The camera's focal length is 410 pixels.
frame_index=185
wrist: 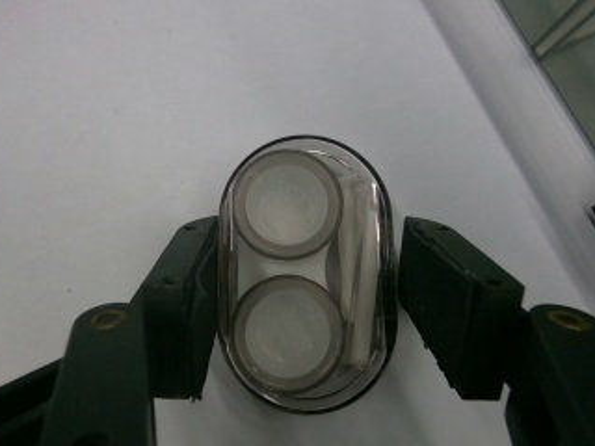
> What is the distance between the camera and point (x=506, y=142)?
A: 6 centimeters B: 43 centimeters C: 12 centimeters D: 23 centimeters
C
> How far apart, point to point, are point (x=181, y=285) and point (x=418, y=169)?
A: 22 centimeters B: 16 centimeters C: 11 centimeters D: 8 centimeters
D
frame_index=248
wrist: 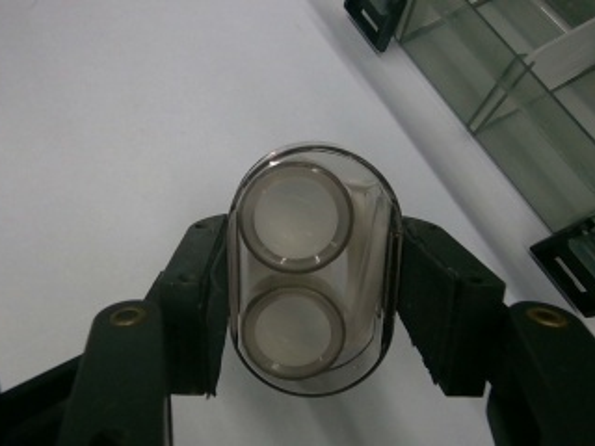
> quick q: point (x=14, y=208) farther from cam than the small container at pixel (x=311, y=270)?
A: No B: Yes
B
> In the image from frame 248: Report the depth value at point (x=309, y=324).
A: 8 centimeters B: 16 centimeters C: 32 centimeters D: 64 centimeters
A
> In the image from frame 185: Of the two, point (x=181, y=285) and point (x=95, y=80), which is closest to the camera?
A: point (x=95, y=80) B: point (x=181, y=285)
B
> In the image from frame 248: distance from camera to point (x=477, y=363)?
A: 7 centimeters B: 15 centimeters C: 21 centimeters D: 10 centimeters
A
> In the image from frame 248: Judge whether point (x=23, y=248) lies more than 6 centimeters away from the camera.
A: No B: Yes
B
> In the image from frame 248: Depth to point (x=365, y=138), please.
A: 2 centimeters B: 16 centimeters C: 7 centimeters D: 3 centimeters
B
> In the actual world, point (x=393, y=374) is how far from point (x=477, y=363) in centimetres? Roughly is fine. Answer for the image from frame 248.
6 centimeters
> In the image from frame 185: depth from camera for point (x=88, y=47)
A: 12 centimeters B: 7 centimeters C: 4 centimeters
A
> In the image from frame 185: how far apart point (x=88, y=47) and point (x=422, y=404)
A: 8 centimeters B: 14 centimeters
B
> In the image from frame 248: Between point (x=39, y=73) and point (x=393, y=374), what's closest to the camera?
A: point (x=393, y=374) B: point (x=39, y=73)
A
